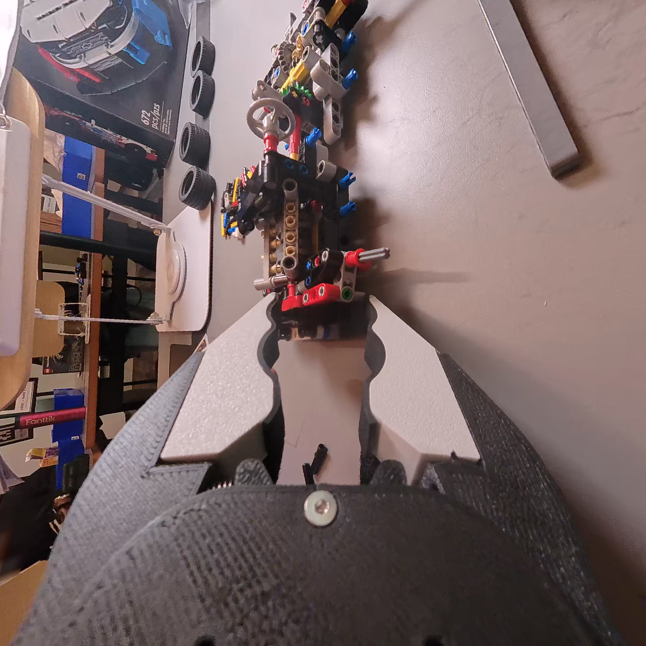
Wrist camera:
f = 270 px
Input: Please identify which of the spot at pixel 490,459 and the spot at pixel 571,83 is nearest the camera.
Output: the spot at pixel 490,459
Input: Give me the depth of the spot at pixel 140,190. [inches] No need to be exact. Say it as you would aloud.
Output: eighty-five inches
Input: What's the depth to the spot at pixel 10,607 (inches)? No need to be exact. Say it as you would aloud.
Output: forty-four inches
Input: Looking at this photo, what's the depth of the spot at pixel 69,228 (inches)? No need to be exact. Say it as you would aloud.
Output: forty-nine inches
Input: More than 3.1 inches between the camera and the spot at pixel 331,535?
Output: nope
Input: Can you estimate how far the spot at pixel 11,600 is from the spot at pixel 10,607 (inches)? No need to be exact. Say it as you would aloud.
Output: one inch
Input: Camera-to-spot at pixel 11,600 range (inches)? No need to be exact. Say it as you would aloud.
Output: forty-five inches
